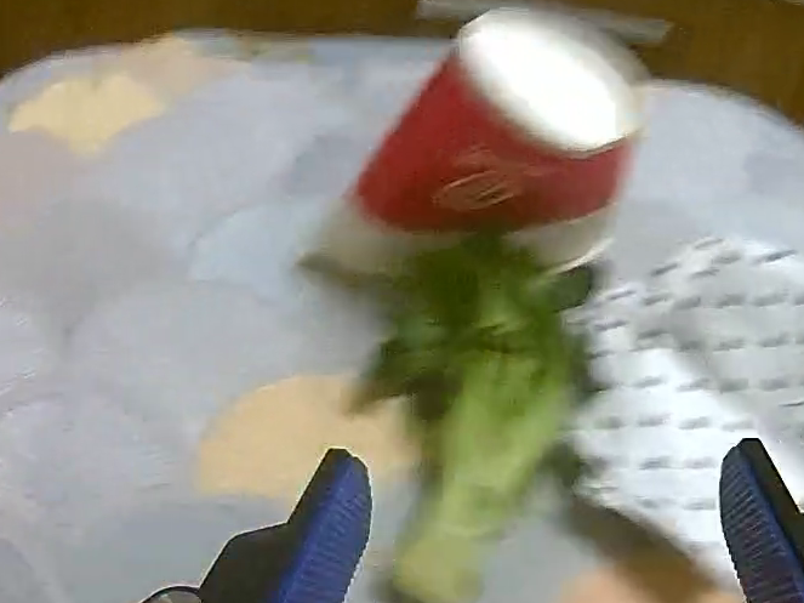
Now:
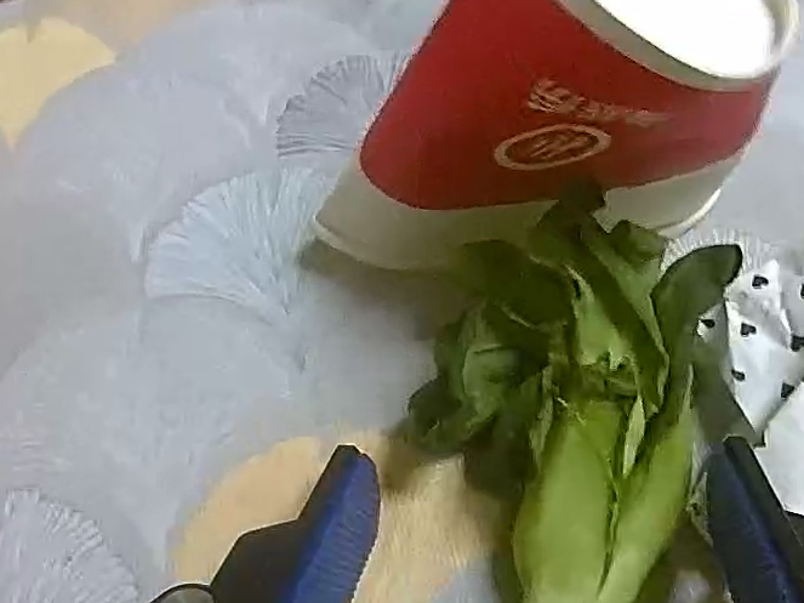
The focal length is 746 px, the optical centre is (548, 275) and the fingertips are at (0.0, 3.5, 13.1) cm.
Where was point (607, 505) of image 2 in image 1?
[498, 418]
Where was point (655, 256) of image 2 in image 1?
[544, 270]
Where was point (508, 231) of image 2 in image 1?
[448, 251]
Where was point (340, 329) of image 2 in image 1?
[326, 311]
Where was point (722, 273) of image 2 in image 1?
[586, 281]
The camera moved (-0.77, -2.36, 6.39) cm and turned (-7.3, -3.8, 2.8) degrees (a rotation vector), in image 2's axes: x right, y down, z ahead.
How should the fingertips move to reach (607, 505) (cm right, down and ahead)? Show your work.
In image 1: (498, 418)
Lens distortion: small
With the camera's turn undone = (498, 418) rotated by (7.3, 3.8, -2.8) degrees = (553, 322)
Disparity in y = 322 − 505 = -183 px
Pixels from centre = 322 − 275 = 47 px
Depth = (focal length × move down − pixels from centre × move ahead) / disparity = (746 × (-2.36) − 47 × 6.39) / (-183) = (-1760.56 − 300.33) / (-183) = -2060.89 / (-183) = 11.3 cm
Right of the camera = (x − centre x) × depth / focal length = (607 − 548) × 11.3 / 746 = 0.9 cm
Down from the camera = (y − centre y) × depth / focal length = (505 − 275) × 11.3 / 746 = 3.5 cm
From the fingertips = (right, down, depth) − fingertips = (0.9, 3.5, 11.3) − (0.0, 3.5, 13.1) = (0.9, 0.0, -1.8) cm
Between the fingers? yes
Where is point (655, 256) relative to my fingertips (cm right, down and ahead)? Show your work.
In image 1: (544, 270)
Lens distortion: small
With the camera's turn undone = (544, 270) rotated by (7.3, 3.8, -2.8) degrees = (591, 173)
Disparity in y = 173 − 256 = -83 px
Pixels from centre = 173 − 275 = -102 px
Depth = (focal length × move down − pixels from centre × move ahead) / disparity = (746 × (-2.36) − (-102) × 6.39) / (-83) = (-1760.56 − (-651.78)) / (-83) = -1108.78 / (-83) = 13.4 cm
Right of the camera = (x − centre x) × depth / focal length = (655 − 548) × 13.4 / 746 = 1.9 cm
Down from the camera = (y − centre y) × depth / focal length = (256 − 275) × 13.4 / 746 = -0.3 cm
From the fingertips = (right, down, depth) − fingertips = (1.9, -0.3, 13.4) − (0.0, 3.5, 13.1) = (1.9, -3.8, 0.3) cm
Between the fingers? no
